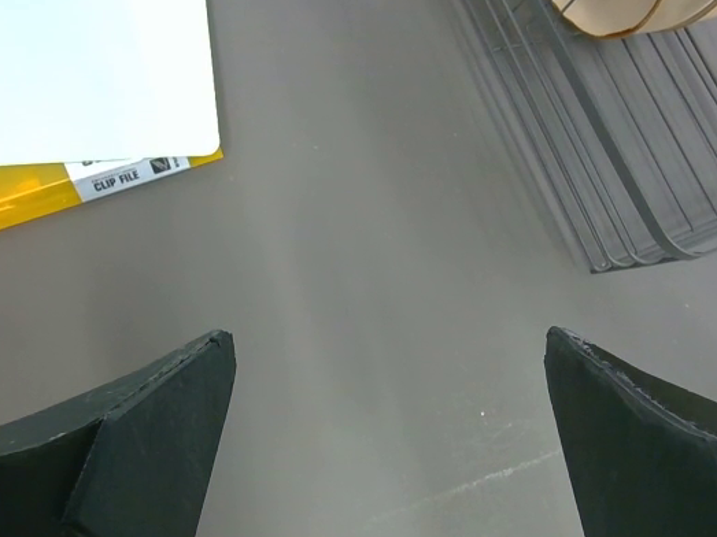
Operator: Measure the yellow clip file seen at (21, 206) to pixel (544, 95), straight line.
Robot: about 39.4 cm
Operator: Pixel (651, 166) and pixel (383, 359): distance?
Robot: about 28.8 cm
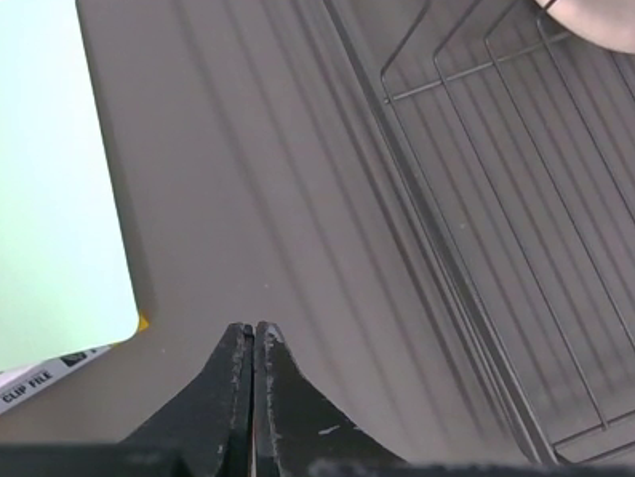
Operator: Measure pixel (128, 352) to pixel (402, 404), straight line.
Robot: about 14.7 cm
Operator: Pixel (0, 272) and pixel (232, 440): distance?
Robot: about 28.5 cm
